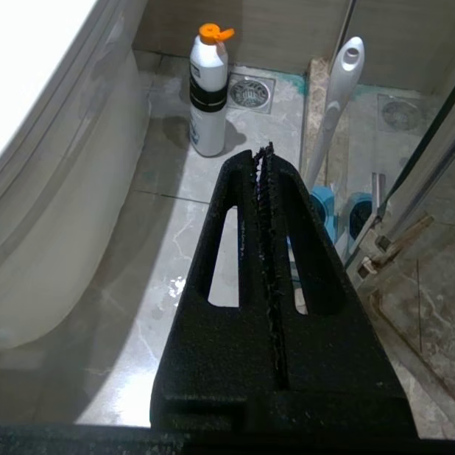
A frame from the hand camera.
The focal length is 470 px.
<question>Width of the white bottle at pixel column 209, row 54 please. [cm] A rough figure will do. Say it as you would aloud.</question>
<answer>six centimetres</answer>
